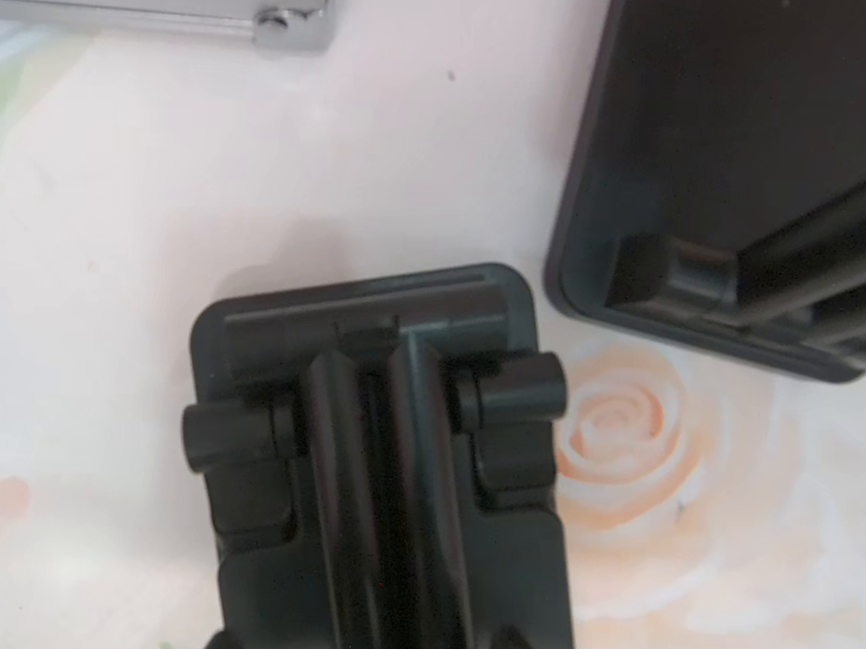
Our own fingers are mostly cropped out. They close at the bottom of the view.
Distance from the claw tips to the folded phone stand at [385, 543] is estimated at 19 millimetres.
